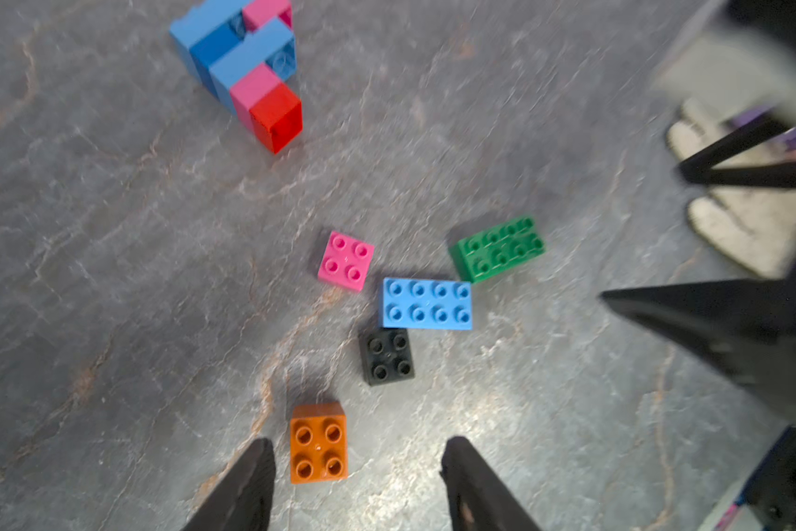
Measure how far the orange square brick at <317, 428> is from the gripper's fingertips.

Approximately 0.092m

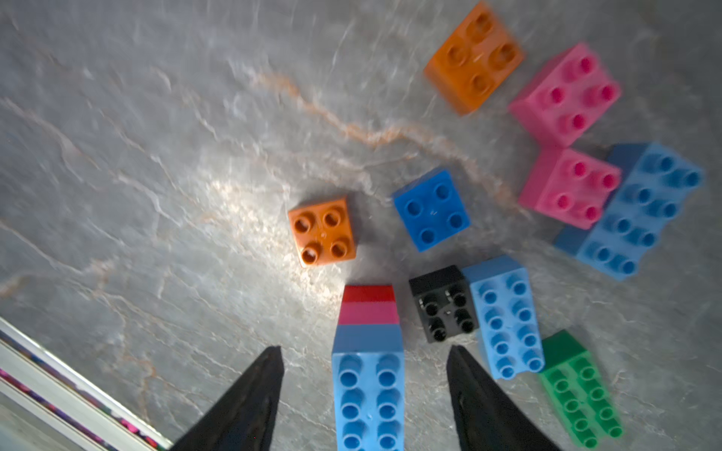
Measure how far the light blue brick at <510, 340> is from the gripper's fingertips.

Approximately 0.103m

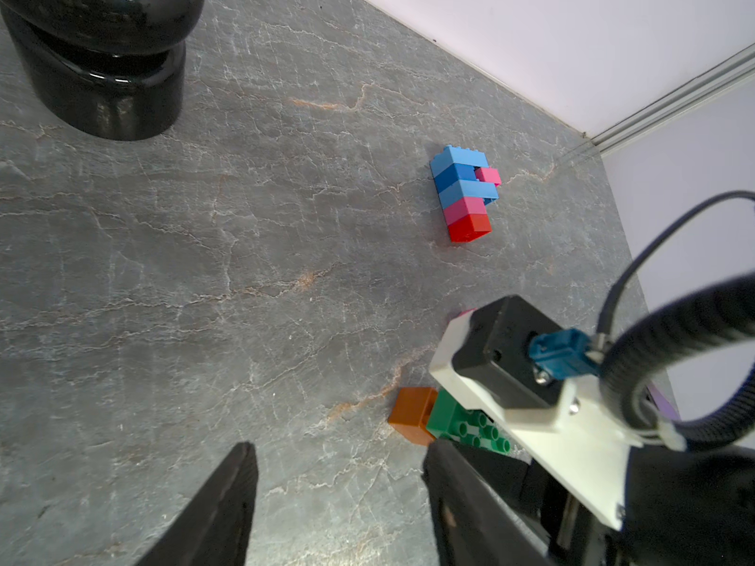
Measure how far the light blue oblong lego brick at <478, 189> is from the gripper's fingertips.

Approximately 0.345m

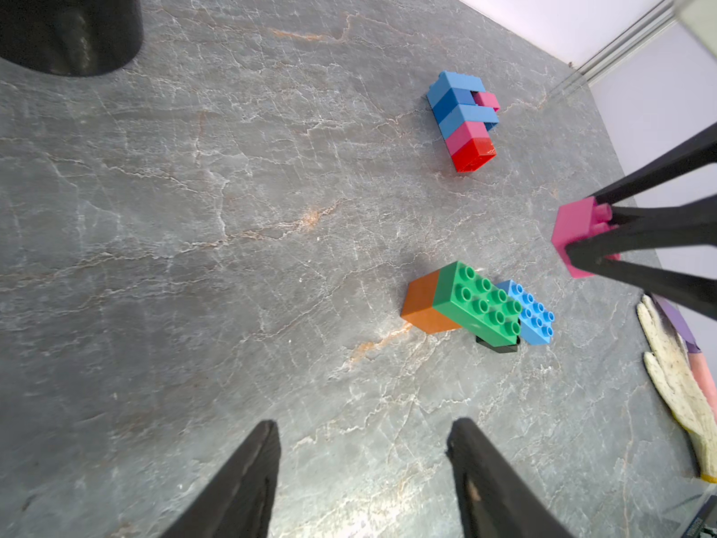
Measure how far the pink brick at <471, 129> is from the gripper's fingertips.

Approximately 0.311m

